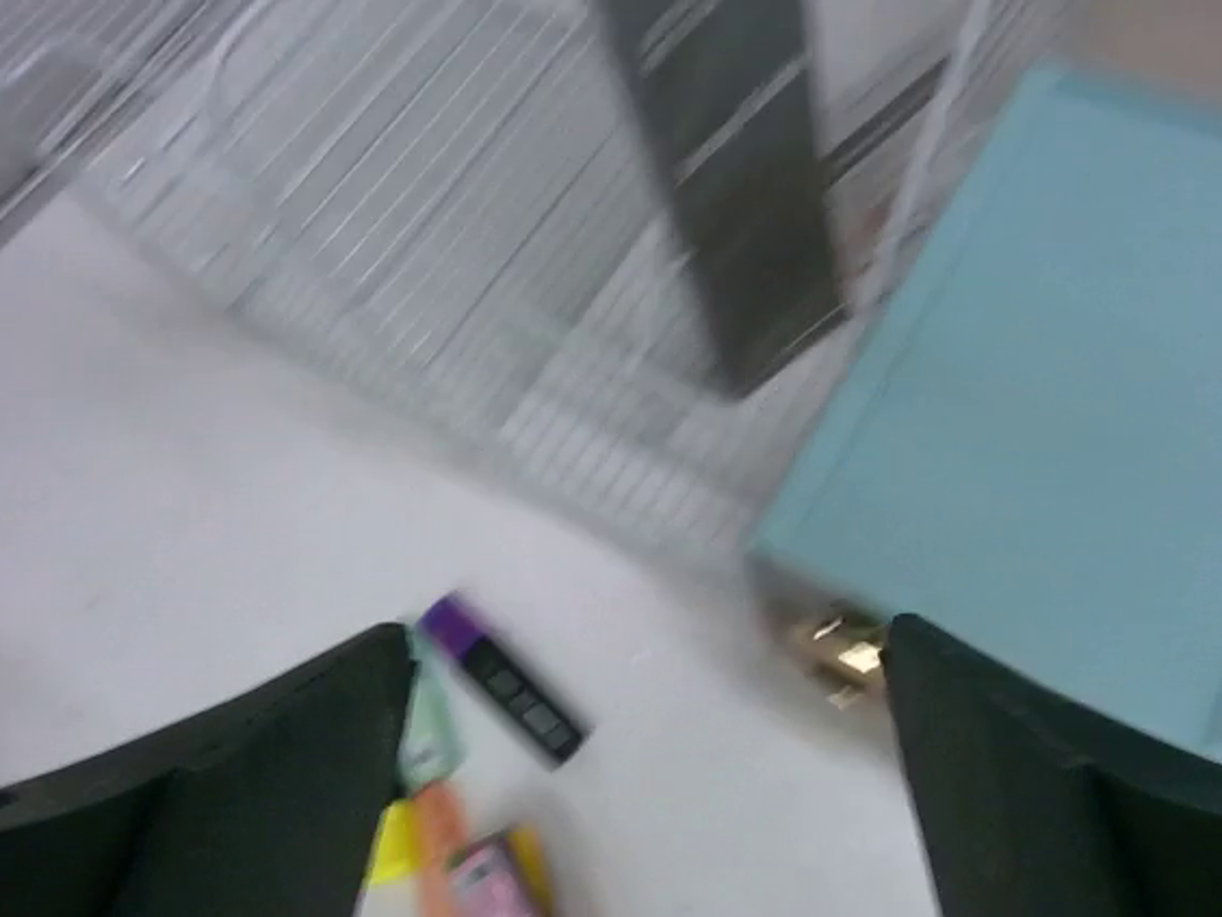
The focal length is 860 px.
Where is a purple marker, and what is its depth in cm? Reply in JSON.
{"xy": [449, 623], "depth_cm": 43.2}
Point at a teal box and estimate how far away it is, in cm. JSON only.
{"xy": [1086, 456], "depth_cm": 27.3}
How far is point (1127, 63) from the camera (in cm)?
45.4
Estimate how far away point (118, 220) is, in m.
0.608
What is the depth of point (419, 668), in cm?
43.0
